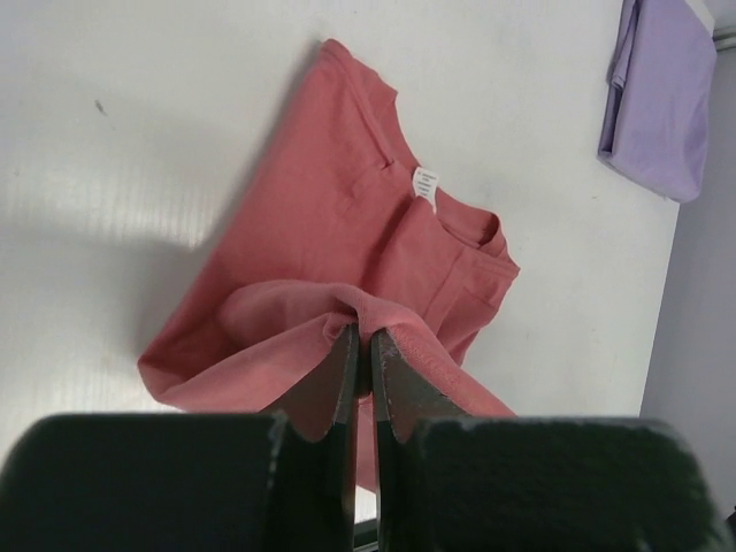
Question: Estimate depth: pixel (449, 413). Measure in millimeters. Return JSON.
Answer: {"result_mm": 77}

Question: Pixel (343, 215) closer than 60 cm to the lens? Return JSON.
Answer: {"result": true}

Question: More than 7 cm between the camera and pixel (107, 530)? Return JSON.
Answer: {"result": false}

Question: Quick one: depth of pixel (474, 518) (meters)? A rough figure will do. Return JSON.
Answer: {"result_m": 0.03}

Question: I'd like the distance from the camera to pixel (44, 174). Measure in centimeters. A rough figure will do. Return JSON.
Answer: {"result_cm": 22}

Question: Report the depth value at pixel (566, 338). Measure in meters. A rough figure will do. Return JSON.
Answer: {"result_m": 0.55}

